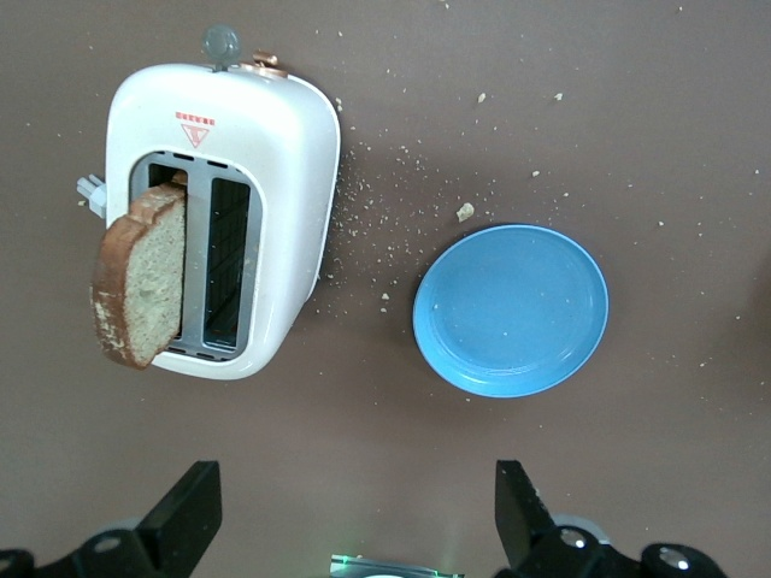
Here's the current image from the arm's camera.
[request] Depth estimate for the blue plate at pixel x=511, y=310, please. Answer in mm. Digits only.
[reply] 496
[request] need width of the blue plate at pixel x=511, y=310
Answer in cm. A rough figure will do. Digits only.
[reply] 20
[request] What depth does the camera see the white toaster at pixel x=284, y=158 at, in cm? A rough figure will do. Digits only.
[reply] 29
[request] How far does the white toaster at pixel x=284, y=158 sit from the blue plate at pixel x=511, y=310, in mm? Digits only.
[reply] 300
